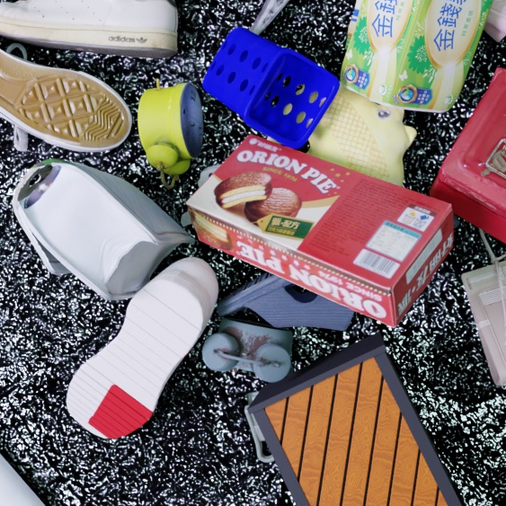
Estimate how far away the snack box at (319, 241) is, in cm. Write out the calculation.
Edges: (206, 179), (434, 275)
Real size across the view ≈ 23.8 cm
Apparent size = sqrt((434 - 206)^2 + (275 - 179)^2) = 247 px
Focal length ≈ 820 px
Distance from the camera = focal length * real size / apparent size = 820 * 23.8 / 247 = 79.0 cm
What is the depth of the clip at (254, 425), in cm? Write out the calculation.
Edges: (248, 393), (265, 462)
Real size across the view ≈ 7.7 cm
Apparent size = sqrt((265 - 248)^2 + (462 - 393)^2) = 71 px
Distance from the camera = focal length * real size / apparent size = 820 * 7.7 / 71 = 88.9 cm
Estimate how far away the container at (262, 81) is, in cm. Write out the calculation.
Edges: (214, 55), (321, 119)
Real size across the view ≈ 12.9 cm
Apparent size = sqrt((321 - 214)^2 + (119 - 55)^2) = 125 px
Distance from the camera = focal length * real size / apparent size = 820 * 12.9 / 125 = 84.6 cm
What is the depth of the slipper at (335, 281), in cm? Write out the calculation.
Edges: (198, 237), (452, 230)
Real size across the view ≈ 26.3 cm
Apparent size = sqrt((452 - 198)^2 + (237 - 230)^2) = 254 px
Distance from the camera = focal length * real size / apparent size = 820 * 26.3 / 254 = 84.9 cm
